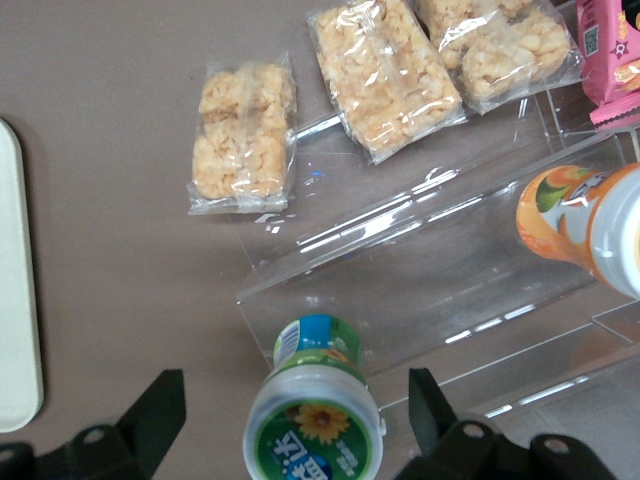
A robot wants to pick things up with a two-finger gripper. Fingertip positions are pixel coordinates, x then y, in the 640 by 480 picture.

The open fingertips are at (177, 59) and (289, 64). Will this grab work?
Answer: No

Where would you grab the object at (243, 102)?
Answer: [[187, 130], [311, 131]]

